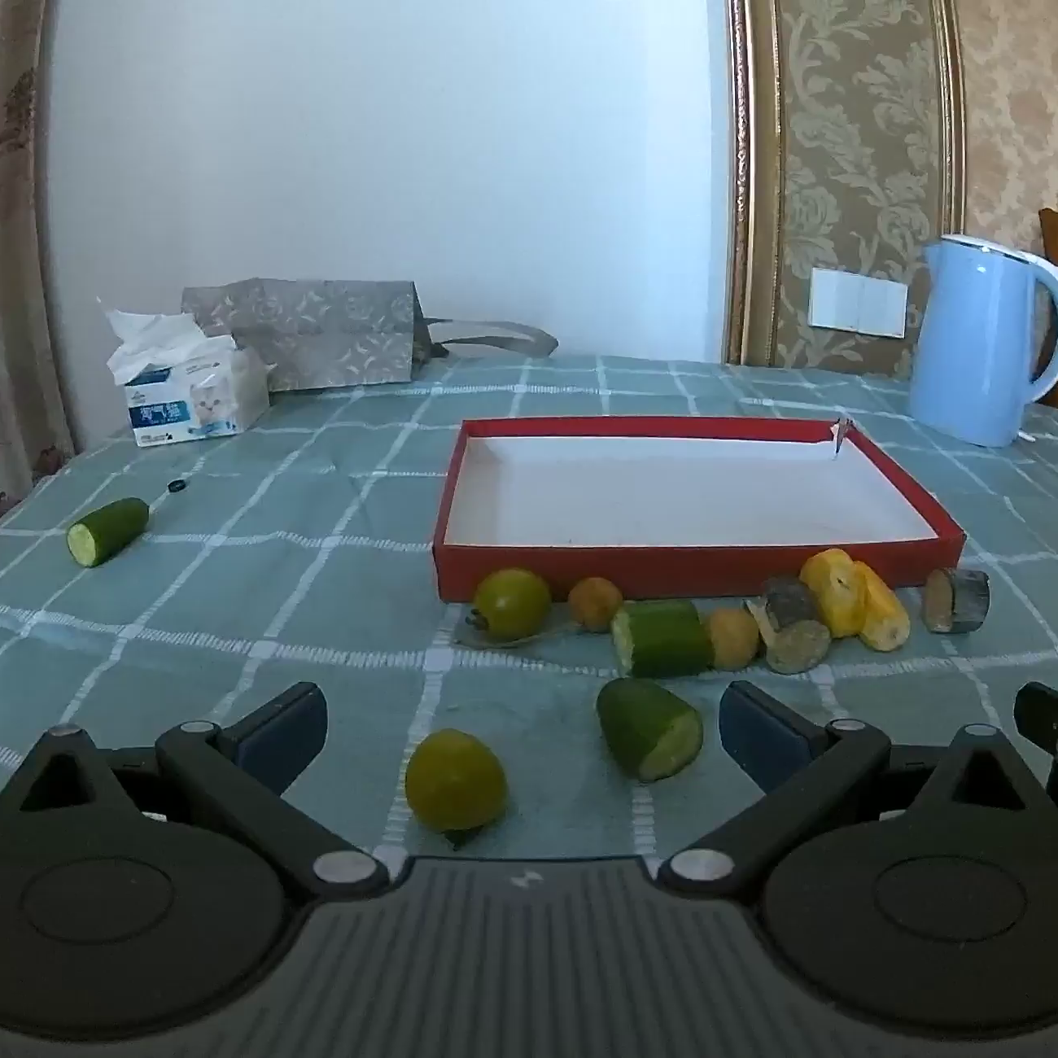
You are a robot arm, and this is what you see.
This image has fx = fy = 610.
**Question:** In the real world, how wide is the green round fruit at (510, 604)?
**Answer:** 0.04 m

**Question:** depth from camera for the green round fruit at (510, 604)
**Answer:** 0.28 m

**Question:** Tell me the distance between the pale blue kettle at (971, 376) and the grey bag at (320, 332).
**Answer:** 0.73 m

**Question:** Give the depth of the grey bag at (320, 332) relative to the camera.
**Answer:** 0.63 m

